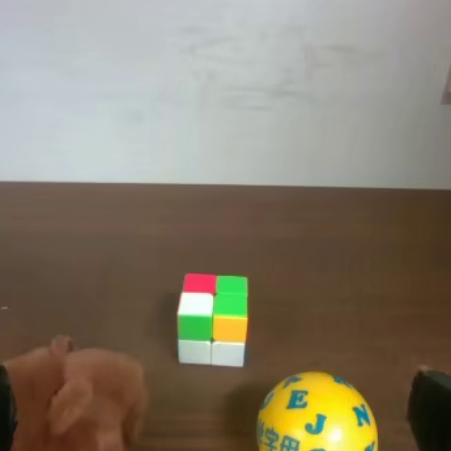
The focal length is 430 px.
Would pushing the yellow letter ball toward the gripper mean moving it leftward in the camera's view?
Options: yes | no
yes
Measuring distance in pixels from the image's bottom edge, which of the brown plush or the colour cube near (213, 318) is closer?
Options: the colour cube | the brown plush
the brown plush
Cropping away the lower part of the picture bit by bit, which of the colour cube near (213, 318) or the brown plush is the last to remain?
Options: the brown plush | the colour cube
the colour cube
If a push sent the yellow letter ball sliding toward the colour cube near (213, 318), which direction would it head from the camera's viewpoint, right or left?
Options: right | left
left
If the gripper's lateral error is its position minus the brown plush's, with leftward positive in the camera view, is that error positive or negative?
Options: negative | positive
negative
